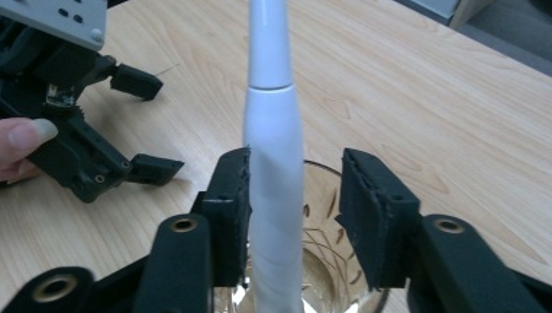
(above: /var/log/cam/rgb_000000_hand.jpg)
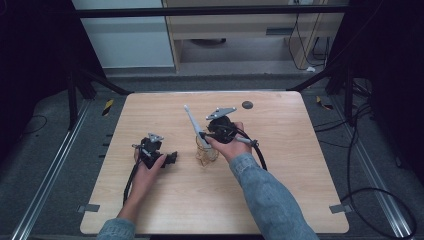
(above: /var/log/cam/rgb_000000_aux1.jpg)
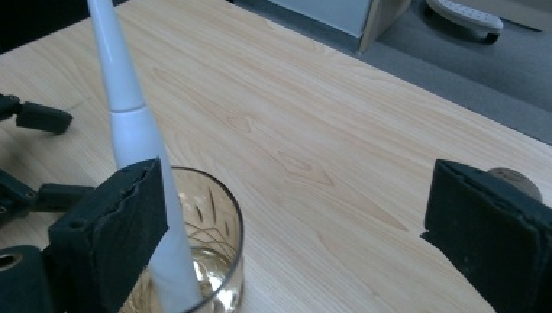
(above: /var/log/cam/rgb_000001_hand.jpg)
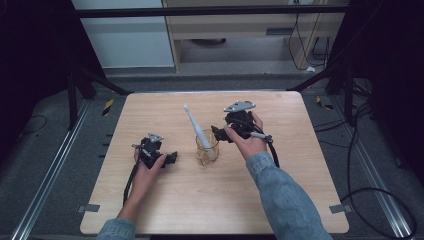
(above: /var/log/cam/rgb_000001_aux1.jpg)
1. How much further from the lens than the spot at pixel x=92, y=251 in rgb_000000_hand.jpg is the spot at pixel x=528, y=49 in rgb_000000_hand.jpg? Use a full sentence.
The spot at pixel x=528, y=49 in rgb_000000_hand.jpg sits deeper in the scene than the spot at pixel x=92, y=251 in rgb_000000_hand.jpg, by 40 inches.
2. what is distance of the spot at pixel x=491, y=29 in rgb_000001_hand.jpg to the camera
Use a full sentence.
The photo places the spot at pixel x=491, y=29 in rgb_000001_hand.jpg at a depth of 57 inches.
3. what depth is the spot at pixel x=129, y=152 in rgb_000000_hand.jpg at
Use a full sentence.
Seen from the camera, the spot at pixel x=129, y=152 in rgb_000000_hand.jpg lies at a depth of 10 inches.
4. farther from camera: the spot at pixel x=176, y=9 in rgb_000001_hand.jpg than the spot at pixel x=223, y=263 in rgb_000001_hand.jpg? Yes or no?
Yes.
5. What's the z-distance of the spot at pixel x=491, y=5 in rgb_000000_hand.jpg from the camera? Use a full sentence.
Seen from the camera, the spot at pixel x=491, y=5 in rgb_000000_hand.jpg lies at a depth of 55 inches.
